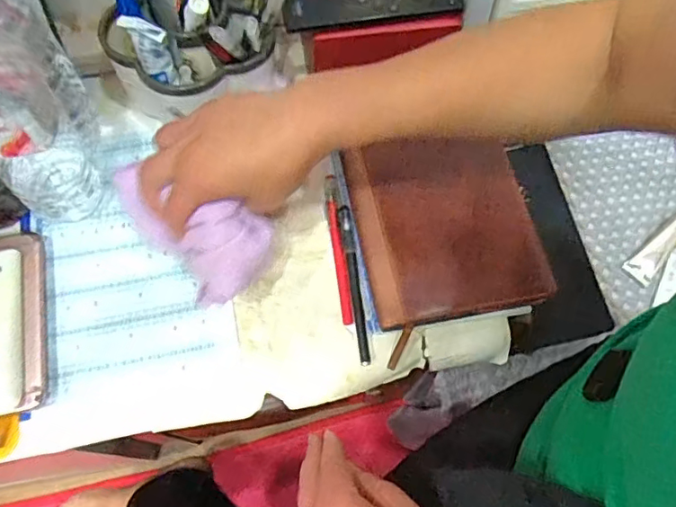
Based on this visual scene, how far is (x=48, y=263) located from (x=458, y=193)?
1.205 ft

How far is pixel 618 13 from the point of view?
1.065 ft

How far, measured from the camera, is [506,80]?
337mm

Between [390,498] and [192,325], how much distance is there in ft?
0.711

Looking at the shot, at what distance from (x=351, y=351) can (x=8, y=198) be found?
1.039ft

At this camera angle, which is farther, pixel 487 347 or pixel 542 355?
pixel 542 355

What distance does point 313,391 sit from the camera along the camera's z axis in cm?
44.7

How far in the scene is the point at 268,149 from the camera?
353 mm

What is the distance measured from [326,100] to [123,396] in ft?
0.939

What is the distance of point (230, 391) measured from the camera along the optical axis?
1.459 ft

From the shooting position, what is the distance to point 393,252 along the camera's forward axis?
452 millimetres

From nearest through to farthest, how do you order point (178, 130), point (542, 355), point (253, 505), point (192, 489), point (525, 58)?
point (525, 58) → point (178, 130) → point (542, 355) → point (192, 489) → point (253, 505)

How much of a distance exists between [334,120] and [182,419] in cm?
26.7

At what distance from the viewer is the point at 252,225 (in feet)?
1.323

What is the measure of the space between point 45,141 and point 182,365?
20.2 centimetres

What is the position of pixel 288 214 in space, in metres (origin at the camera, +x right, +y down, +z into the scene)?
(-0.047, -0.037, 0.509)

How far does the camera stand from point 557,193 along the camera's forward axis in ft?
1.939

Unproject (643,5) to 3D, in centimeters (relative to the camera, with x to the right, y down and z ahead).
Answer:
(17.9, -14.5, 31.6)

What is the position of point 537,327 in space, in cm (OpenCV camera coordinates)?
(20.9, 7.8, 56.6)

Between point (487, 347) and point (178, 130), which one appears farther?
point (487, 347)

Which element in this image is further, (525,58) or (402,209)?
(402,209)

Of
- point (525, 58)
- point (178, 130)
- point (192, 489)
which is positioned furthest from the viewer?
point (192, 489)

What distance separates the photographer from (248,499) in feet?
2.931
